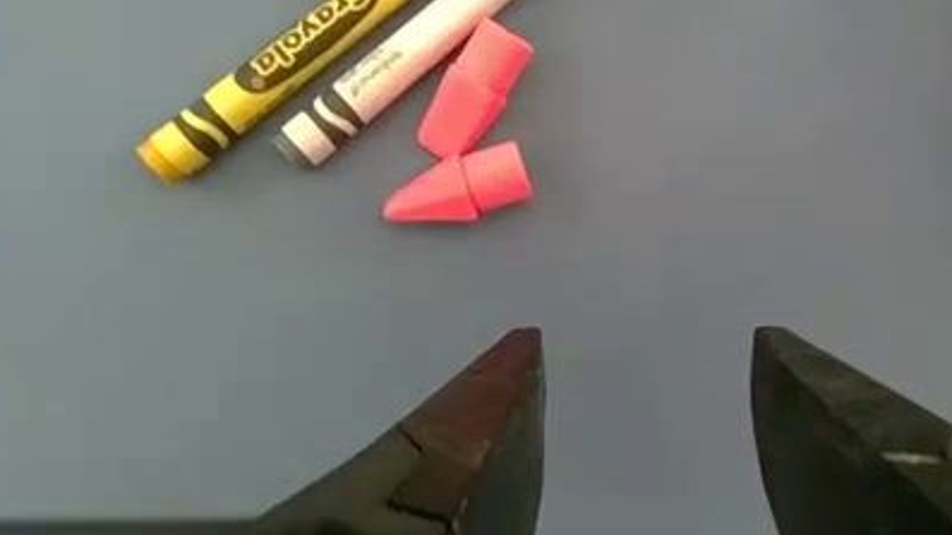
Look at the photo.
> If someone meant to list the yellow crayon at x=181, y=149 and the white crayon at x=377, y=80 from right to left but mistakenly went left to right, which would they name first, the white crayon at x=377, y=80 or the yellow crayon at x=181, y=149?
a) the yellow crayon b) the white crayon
a)
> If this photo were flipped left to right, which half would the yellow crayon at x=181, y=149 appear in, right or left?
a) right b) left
a)
